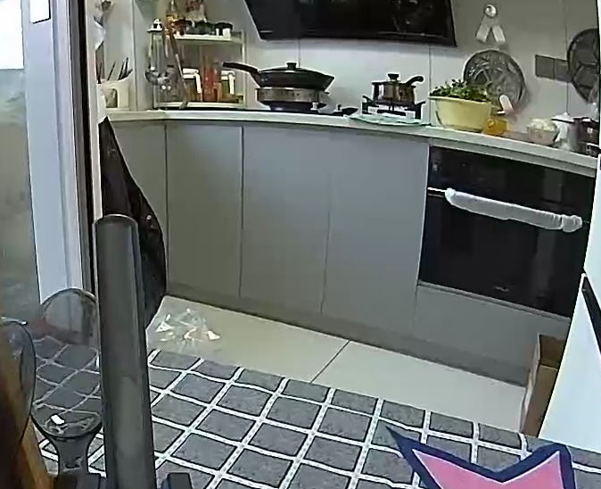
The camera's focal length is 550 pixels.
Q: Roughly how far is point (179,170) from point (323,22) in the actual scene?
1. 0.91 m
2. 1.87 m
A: 1. 0.91 m
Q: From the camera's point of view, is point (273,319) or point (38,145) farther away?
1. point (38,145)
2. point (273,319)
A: 2. point (273,319)
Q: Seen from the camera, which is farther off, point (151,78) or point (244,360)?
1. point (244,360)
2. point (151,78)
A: 2. point (151,78)
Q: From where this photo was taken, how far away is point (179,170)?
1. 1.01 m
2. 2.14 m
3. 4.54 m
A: 2. 2.14 m
